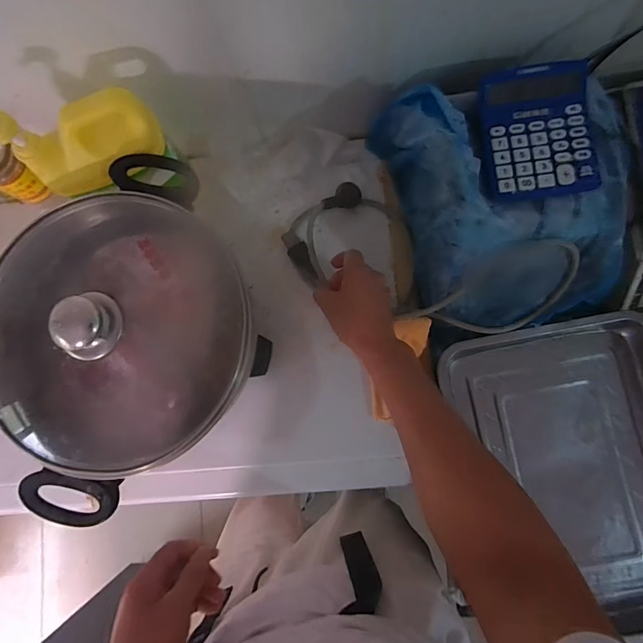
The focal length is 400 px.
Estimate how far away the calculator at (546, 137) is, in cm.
44.6
